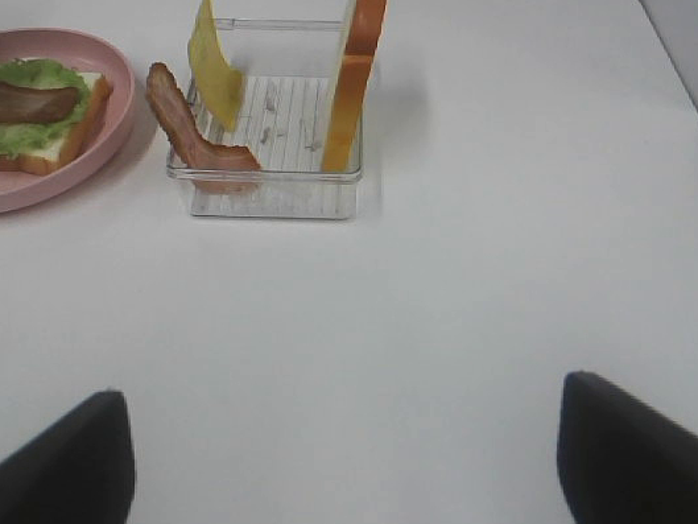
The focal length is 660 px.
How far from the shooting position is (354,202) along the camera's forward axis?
1.533 ft

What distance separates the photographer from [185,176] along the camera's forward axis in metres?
0.443

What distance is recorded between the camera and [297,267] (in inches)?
17.60

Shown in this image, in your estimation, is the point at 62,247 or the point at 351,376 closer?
the point at 351,376

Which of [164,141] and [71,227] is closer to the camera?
[71,227]

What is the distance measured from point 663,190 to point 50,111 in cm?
46.1

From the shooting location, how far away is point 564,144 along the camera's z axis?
0.528 m

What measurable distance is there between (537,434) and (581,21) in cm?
43.9

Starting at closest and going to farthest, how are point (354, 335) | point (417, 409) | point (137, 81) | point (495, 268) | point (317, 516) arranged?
point (317, 516) < point (417, 409) < point (354, 335) < point (495, 268) < point (137, 81)

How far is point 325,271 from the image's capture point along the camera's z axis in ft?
1.459

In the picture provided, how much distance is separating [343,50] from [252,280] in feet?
0.530

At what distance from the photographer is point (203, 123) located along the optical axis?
1.663ft

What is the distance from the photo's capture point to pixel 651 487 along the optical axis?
0.092 metres

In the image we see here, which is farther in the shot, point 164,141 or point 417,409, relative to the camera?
point 164,141

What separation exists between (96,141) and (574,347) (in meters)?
0.381

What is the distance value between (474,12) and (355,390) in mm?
428

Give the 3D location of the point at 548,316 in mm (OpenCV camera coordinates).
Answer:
(127, 34, 425)

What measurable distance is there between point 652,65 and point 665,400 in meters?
0.340

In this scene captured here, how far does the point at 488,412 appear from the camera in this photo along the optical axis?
0.381m

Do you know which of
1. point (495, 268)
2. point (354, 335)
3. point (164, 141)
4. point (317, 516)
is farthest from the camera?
point (164, 141)

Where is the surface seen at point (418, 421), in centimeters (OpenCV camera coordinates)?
(4.0, 9.1, 37.7)

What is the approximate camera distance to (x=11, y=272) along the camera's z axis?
44.1 centimetres

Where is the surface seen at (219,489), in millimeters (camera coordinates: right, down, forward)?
(-69, 120, 351)
